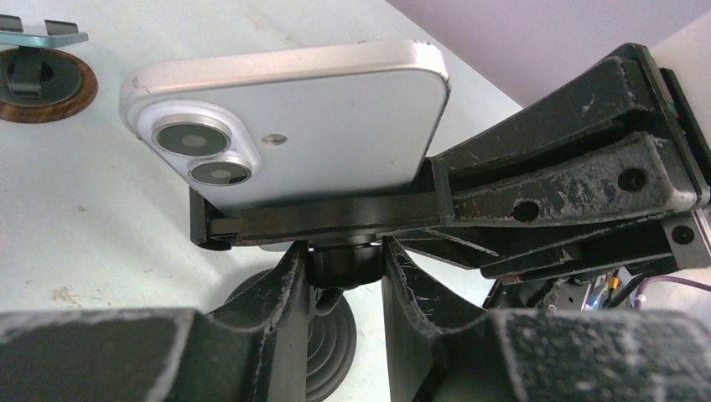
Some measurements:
- How far is the point at 263,363 located from the point at 360,54 (centimetres)?
- 5.8 cm
- For this image, is the point at 691,201 less than 5 cm away from the camera?
- nope
- Camera distance of the point at 160,89 (centimetres)?
- 7.0 cm
- Is the point at 454,21 more than 100 cm from where the picture was taken?
- nope
- How much distance separates the camera from the point at 360,54 (centimetres)?
- 7.2 cm
